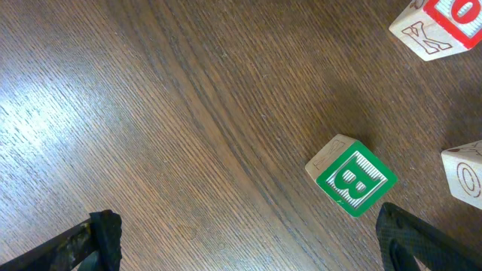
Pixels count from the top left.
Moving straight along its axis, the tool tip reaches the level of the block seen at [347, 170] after 6.1 cm.
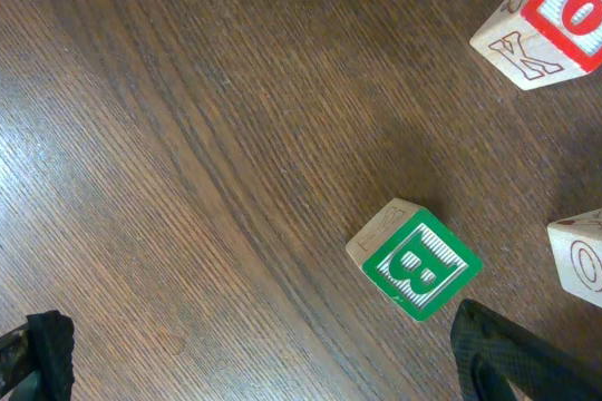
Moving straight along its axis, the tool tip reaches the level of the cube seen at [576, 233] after 4.2 cm.
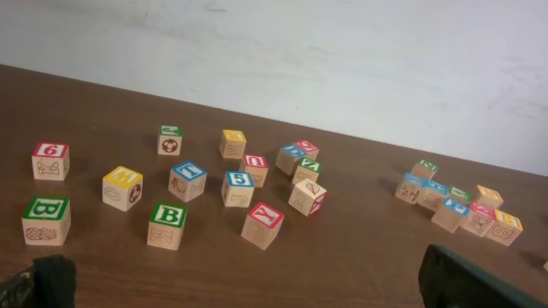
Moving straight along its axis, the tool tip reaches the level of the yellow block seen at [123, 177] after 22.5 cm.
